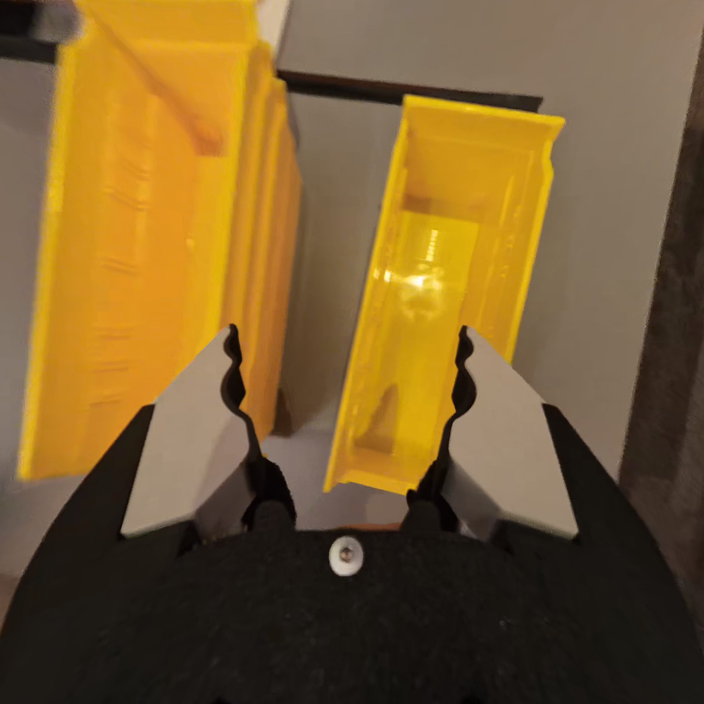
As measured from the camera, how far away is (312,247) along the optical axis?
1.021 feet

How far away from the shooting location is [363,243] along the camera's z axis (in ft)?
1.01

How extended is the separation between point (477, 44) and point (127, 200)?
1.183 ft

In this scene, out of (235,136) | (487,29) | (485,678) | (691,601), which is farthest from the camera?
(691,601)

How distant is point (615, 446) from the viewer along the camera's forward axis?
0.933ft

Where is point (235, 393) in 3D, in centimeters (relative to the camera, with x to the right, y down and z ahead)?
(-3.9, 1.4, 10.0)

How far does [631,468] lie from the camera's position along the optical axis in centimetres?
86.2

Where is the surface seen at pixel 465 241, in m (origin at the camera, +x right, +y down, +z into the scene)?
(0.115, -0.111, 0.297)

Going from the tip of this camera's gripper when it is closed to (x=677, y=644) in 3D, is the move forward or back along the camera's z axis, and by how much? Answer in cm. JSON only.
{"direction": "back", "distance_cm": 10.9}

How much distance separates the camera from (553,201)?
29.2 centimetres

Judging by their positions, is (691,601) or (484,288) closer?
(484,288)

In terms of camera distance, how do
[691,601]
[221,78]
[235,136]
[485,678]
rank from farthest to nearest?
[691,601], [221,78], [235,136], [485,678]

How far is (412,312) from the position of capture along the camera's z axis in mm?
302

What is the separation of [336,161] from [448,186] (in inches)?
4.78

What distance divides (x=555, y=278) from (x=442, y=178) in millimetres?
149

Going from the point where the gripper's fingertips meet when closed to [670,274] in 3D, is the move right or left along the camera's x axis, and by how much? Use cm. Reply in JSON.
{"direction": "right", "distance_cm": 92.3}

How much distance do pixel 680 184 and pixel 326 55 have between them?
3.710ft

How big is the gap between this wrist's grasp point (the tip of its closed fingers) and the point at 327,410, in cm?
17.5

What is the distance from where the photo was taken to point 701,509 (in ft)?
2.77

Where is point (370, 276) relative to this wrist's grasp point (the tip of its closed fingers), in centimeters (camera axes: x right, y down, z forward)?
(1.3, -3.7, 5.0)

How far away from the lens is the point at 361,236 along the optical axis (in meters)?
0.31

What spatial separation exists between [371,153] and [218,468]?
336mm

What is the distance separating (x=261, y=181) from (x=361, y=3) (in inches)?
11.11

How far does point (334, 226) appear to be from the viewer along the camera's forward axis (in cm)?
30.9

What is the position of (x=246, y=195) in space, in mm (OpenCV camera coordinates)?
(-63, -94, 178)

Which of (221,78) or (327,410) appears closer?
(221,78)

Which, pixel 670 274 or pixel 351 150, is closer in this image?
pixel 351 150
